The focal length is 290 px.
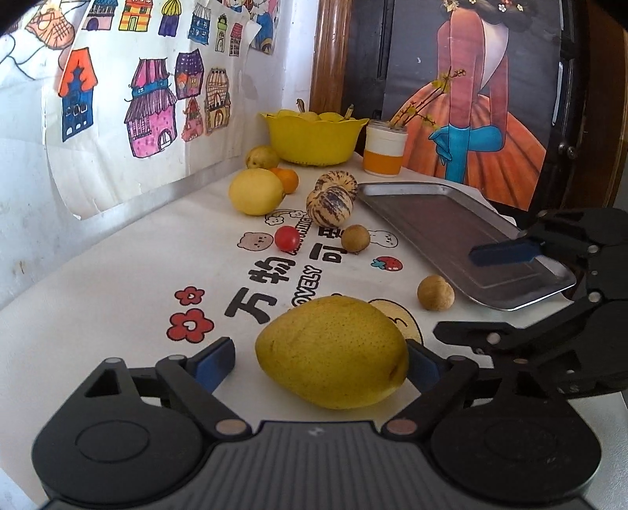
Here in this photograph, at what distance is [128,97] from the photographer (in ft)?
0.650

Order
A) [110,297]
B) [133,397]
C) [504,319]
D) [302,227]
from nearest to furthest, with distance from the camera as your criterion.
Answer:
[133,397] → [110,297] → [504,319] → [302,227]

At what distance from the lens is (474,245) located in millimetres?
315

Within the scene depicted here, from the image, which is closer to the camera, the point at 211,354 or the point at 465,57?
the point at 211,354

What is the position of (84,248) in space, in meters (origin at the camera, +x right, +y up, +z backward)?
(-0.210, 0.022, -0.202)

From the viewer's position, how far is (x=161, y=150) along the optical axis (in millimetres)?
269

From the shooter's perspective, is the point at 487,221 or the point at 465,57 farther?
the point at 465,57

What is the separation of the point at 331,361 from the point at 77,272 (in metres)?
0.200

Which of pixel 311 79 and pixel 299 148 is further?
pixel 311 79

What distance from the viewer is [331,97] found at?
0.584 metres

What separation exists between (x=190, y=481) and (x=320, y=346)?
7.9 cm

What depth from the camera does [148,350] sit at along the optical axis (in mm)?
145

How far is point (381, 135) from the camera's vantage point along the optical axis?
1.589ft

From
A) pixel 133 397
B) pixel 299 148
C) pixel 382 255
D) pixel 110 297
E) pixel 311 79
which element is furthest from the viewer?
pixel 311 79

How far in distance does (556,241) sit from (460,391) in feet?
0.476

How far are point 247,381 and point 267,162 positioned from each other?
381 millimetres

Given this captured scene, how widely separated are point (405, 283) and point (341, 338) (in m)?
0.140

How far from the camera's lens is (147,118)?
235 mm

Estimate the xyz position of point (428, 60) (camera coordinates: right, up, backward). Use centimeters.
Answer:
(33.1, 62.3, -64.1)

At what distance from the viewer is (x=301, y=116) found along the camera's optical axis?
462 millimetres

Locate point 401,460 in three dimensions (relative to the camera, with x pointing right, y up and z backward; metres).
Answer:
(0.017, -0.037, -0.046)

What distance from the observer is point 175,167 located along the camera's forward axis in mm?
299

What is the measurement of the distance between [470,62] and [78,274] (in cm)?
100.3
